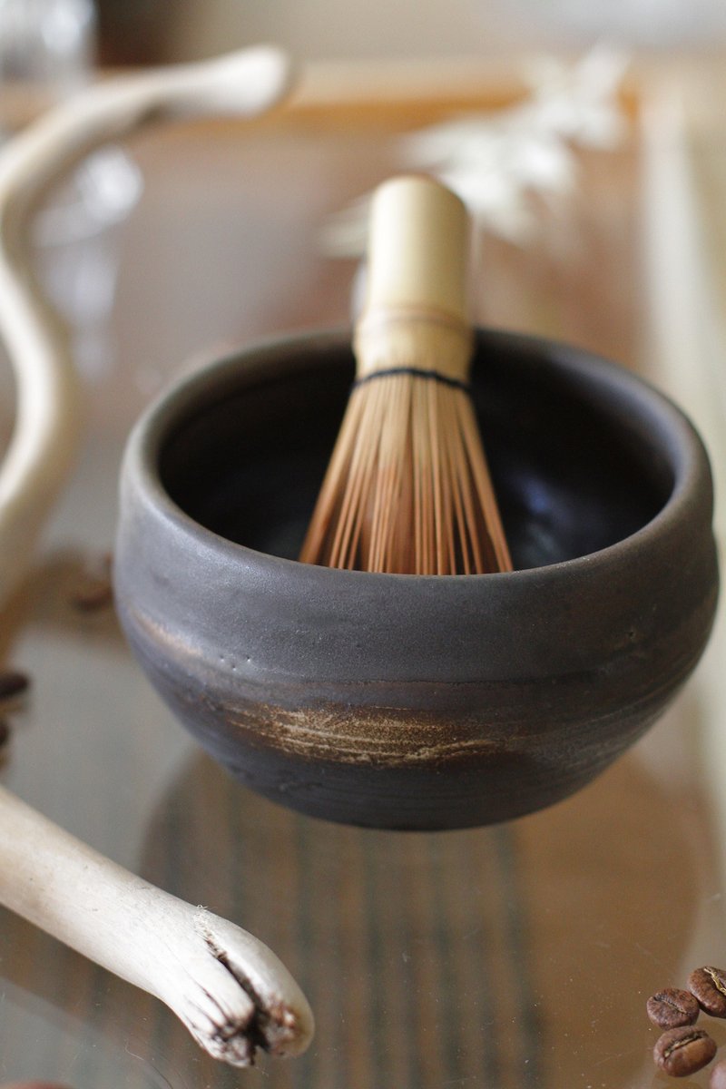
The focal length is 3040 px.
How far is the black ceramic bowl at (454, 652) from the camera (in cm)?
55.8
